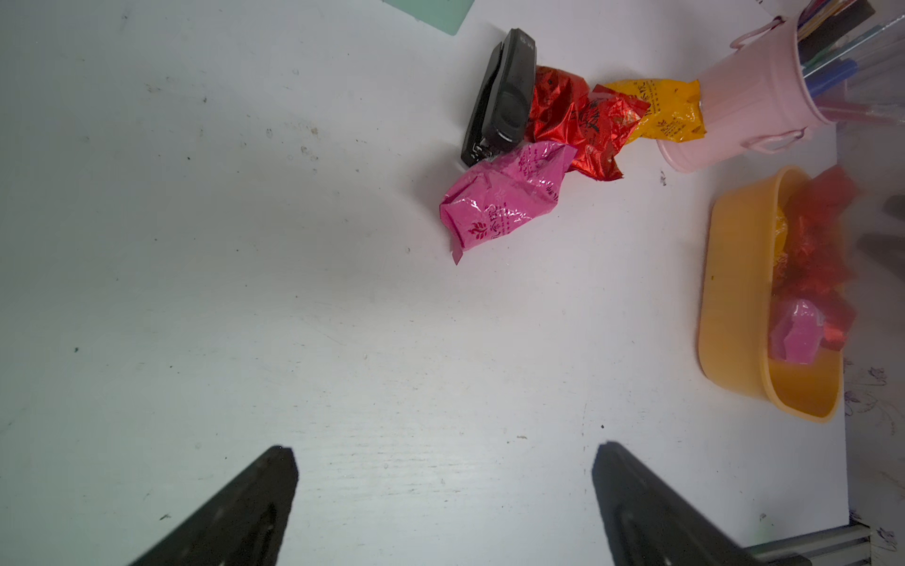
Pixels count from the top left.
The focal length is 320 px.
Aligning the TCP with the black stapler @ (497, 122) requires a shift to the right.
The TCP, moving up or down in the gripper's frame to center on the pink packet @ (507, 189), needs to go 4.2cm up.
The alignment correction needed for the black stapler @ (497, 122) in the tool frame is 3.5cm to the right and 7.9cm up.
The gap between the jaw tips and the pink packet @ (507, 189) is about 16.5cm.
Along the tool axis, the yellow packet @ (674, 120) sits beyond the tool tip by 27.1cm.
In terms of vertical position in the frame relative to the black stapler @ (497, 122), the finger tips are further down.
